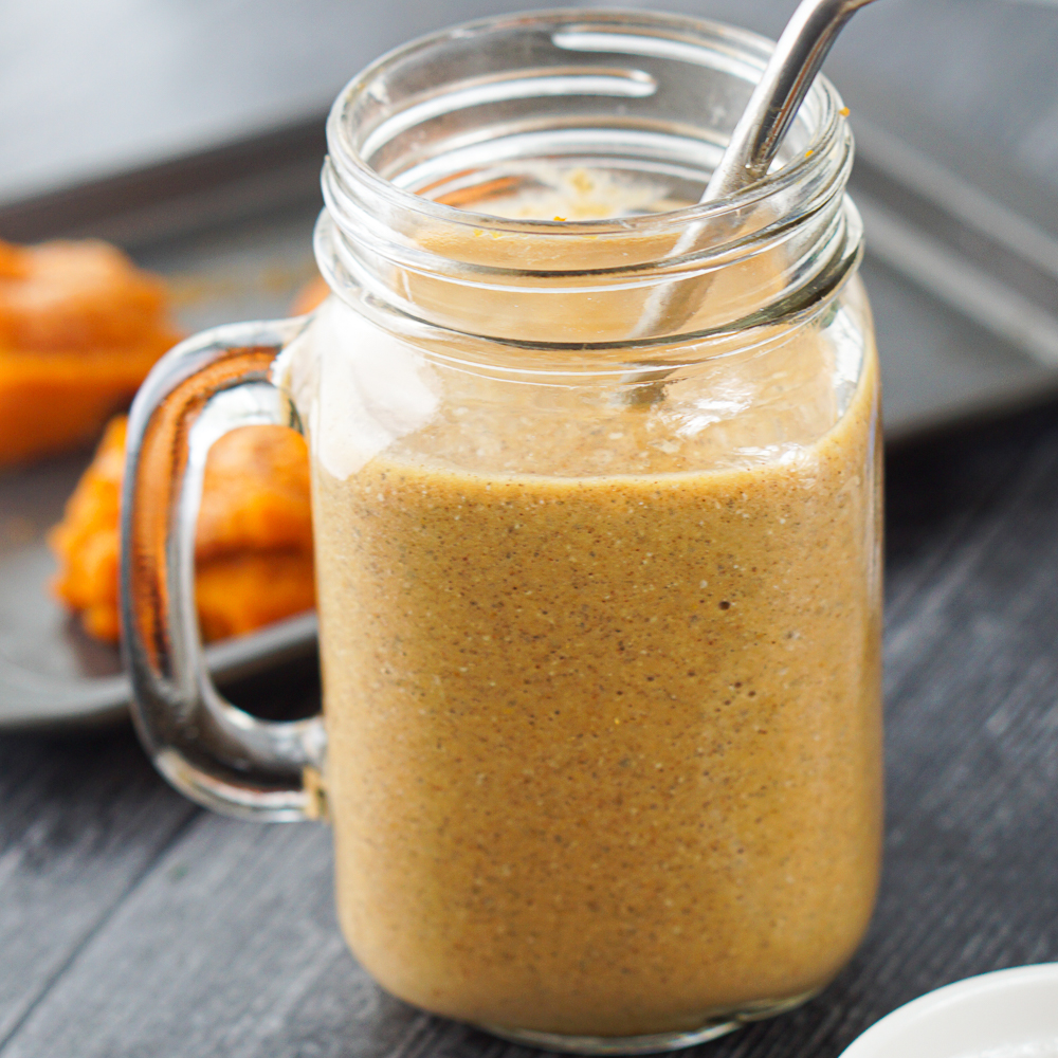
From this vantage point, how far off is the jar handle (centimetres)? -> Approximately 32 cm
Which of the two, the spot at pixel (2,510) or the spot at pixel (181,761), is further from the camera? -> The spot at pixel (2,510)
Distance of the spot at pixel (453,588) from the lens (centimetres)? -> Approximately 27 cm
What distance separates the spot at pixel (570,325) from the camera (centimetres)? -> Approximately 26 cm
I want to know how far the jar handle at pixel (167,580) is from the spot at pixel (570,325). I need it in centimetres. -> Approximately 9 cm
